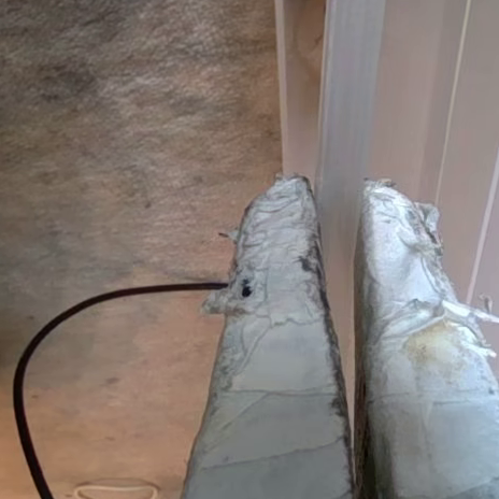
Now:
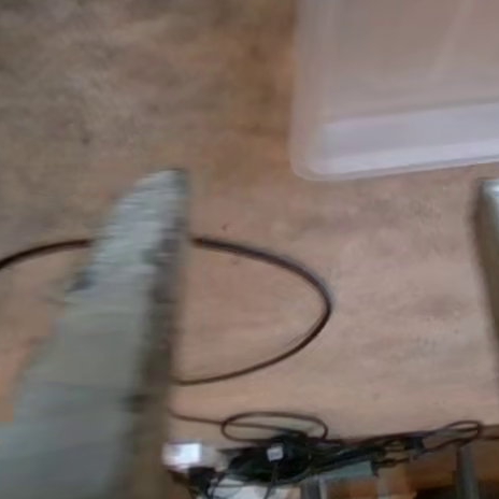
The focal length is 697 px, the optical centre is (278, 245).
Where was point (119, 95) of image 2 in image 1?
[171, 169]
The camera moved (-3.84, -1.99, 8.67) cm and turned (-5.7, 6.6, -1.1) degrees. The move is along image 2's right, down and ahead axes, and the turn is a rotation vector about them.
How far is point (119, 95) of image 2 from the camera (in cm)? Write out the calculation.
In image 1: (171, 169)
Lens distortion: small
Corrected for the turn = (171, 169) rotated by (5.7, -6.6, 1.1) degrees = (87, 92)
Shift in x = 87 - 119 = -32 px
Pixels from centre = 87 - 278 = -191 px
Depth = (focal length · move right - pixels from centre · move ahead) / shift = (697 · (-3.84) - (-191) · 8.67) / (-32) = (-2676.48 - (-1655.97)) / (-32) = -1020.51 / (-32) = 31.9 cm
